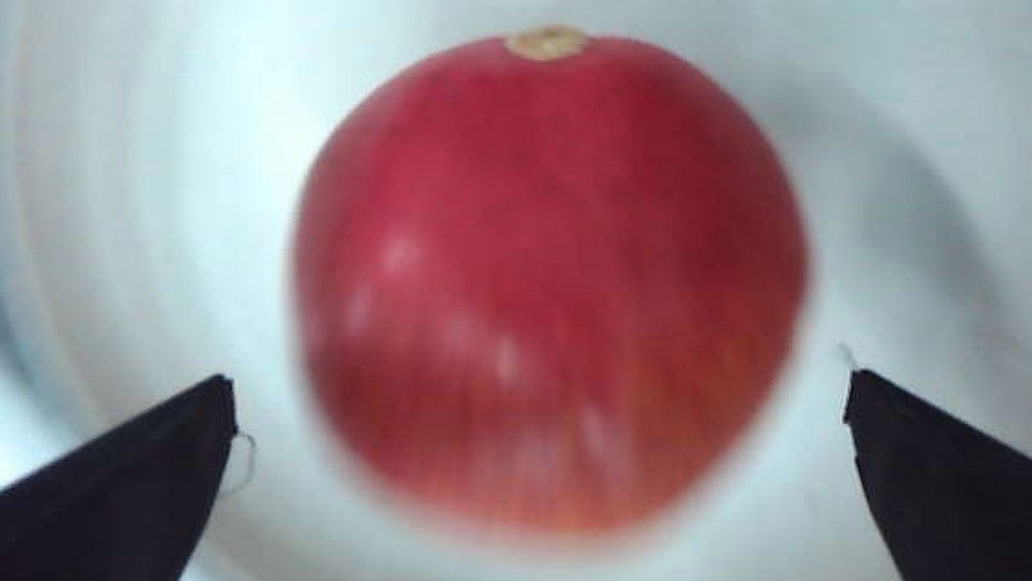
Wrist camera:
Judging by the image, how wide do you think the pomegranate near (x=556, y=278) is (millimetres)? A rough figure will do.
70
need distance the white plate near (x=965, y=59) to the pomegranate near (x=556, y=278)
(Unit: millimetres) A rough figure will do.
93
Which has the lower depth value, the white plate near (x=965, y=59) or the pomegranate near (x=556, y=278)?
pomegranate
